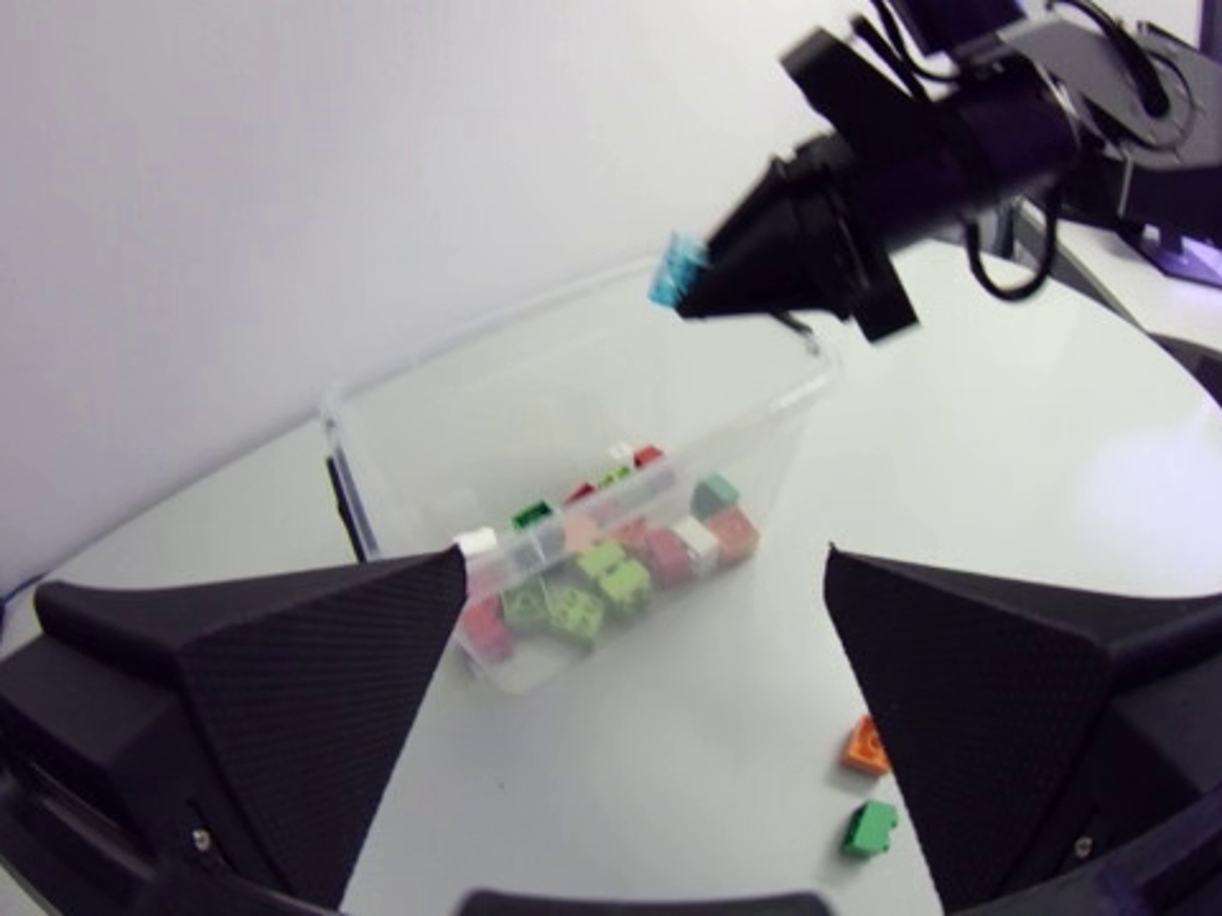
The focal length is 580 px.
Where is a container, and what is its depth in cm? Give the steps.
Pixel: (574, 444)
Endpoints: (530, 304), (671, 617)
Apparent size = sqrt((671 - 530)**2 + (617 - 304)**2) = 343 px
Physical size ~ 24.7 cm
Distance = focal length * physical size / apparent size = 580 * 24.7 / 343 = 41.8 cm
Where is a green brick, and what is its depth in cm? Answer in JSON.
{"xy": [866, 840], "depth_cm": 23.9}
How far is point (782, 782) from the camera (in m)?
0.30
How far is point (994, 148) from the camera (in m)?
0.18
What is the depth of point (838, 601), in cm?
9.8
